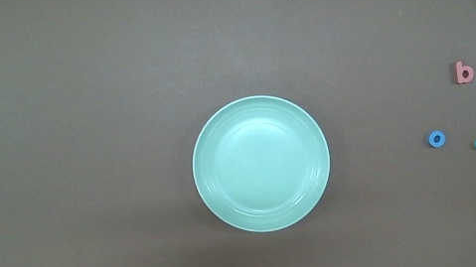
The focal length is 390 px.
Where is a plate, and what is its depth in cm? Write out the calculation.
Position in the image: (261, 153)
Edge pixels: (193, 164), (329, 164)
Size in the image = 329 - 193 = 136 px
Physical size ≈ 19.6 cm
Depth = focal length · physical size / size in the image = 390 · 19.6 / 136 = 56.2 cm
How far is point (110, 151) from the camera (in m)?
0.566
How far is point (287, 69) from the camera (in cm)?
56.3
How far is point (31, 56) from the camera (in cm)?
54.2
